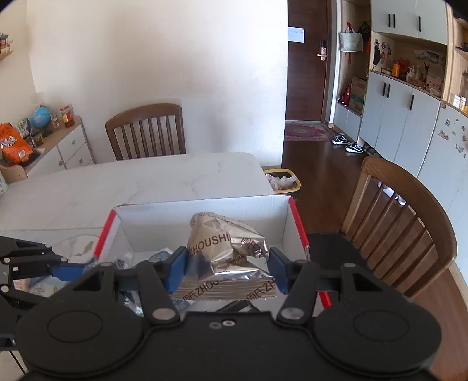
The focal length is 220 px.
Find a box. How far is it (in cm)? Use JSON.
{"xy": [358, 85], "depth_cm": 186.7}
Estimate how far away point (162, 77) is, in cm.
101.6
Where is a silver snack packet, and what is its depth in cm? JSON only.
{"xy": [220, 271], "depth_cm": 12.3}
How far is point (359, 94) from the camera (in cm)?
189.8
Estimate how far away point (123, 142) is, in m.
1.143
